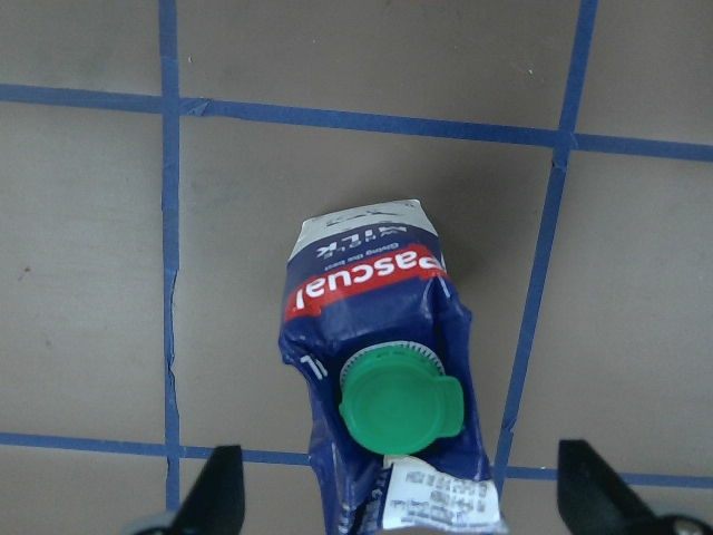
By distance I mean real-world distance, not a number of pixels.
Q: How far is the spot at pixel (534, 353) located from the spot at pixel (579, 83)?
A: 0.175 m
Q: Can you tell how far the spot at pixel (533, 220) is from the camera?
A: 0.327 m
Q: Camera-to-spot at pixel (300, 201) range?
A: 0.322 m
